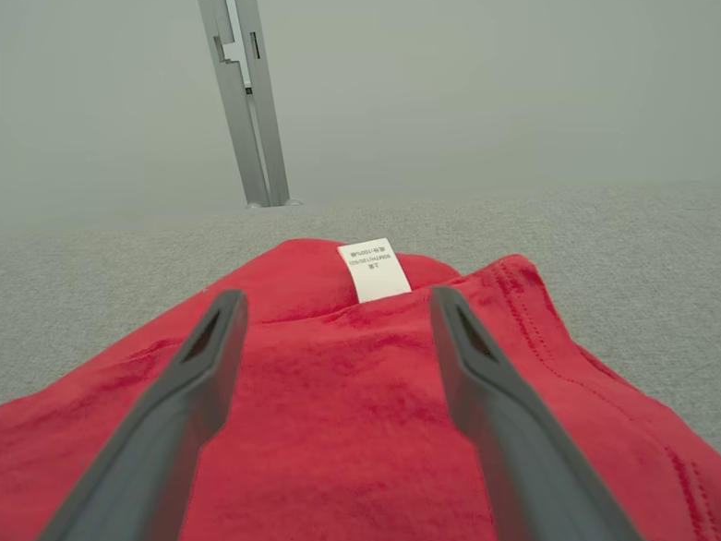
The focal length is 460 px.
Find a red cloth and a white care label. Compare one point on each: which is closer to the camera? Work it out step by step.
Red cloth: pixel (340, 510), depth ≈ 15.4 cm
White care label: pixel (372, 263), depth ≈ 22.4 cm
Compare the depths: 15.4 < 22.4
Answer: red cloth
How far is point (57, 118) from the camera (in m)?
0.747
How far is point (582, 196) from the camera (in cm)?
40.7
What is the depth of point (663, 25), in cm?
60.0
